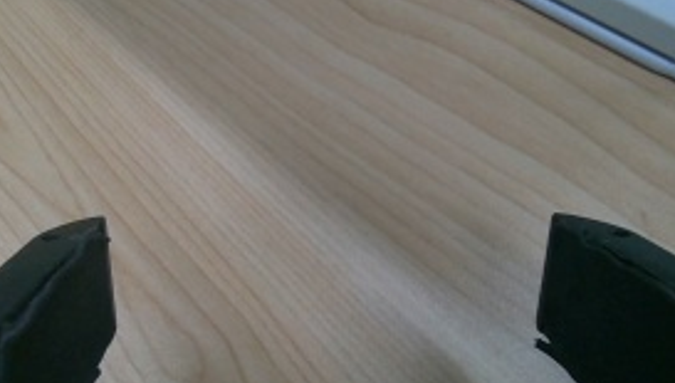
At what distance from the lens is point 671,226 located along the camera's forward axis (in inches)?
5.70

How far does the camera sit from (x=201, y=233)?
13.8 cm

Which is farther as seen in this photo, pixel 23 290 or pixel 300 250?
pixel 300 250

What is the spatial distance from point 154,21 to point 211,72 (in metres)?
0.031

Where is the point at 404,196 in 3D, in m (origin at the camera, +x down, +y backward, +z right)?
(0.001, -0.146, 0.017)

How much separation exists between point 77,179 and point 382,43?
3.96 inches

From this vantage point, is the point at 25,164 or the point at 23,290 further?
the point at 25,164

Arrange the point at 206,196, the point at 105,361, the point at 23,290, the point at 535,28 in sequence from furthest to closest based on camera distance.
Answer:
the point at 535,28 > the point at 206,196 > the point at 105,361 > the point at 23,290

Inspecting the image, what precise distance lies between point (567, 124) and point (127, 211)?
0.409 ft

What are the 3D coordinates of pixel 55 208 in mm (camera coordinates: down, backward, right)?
(5, -139, -77)

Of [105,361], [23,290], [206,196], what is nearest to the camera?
[23,290]

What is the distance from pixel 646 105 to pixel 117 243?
15.3 cm

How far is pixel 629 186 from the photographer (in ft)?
0.492

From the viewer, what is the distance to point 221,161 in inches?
5.86

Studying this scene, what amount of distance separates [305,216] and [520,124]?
67 millimetres

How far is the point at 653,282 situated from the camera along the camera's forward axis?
7.4cm

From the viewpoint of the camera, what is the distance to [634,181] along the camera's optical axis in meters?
0.151

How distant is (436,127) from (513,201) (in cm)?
2.9

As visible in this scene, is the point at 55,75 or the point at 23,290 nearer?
the point at 23,290

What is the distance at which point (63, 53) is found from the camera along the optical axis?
0.545ft

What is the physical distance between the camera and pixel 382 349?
126 millimetres

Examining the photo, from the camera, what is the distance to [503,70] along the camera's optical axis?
168 millimetres

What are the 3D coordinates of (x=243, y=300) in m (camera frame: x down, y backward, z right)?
(0.027, -0.129, -0.023)
